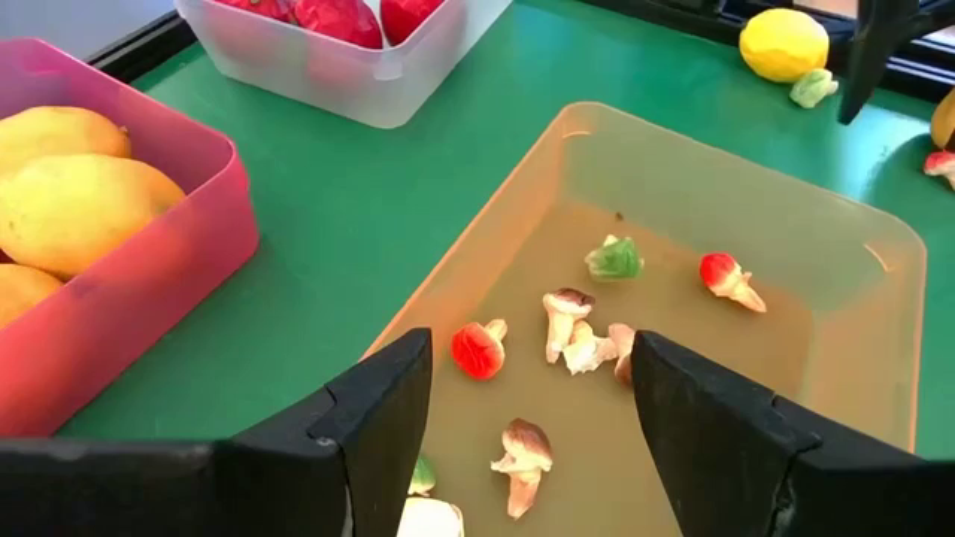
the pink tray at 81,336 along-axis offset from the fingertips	9.1 cm.
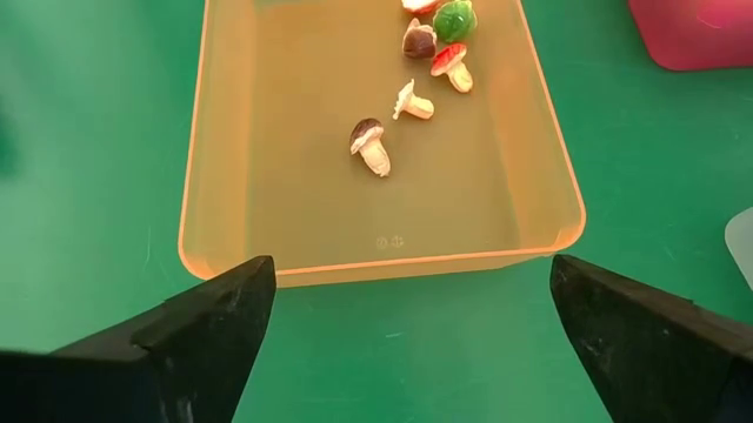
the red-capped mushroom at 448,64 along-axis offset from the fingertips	19.1 cm.
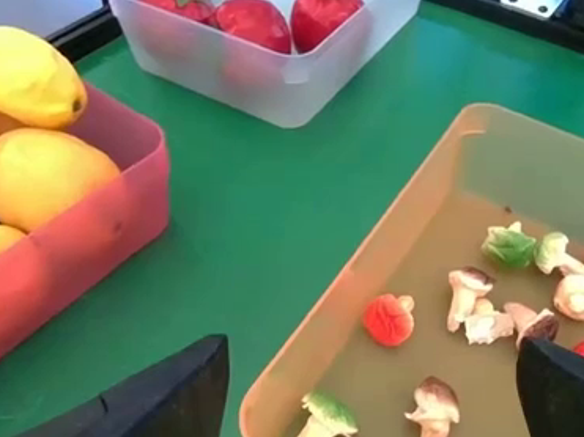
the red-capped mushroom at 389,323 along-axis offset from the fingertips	15.4 cm.
